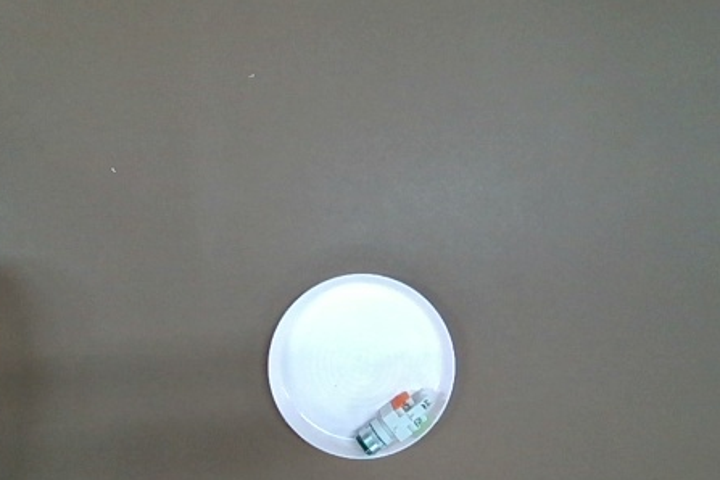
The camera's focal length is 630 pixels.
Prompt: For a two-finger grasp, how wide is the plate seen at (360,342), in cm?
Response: 18.4 cm

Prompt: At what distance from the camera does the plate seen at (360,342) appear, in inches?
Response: 24.8 in

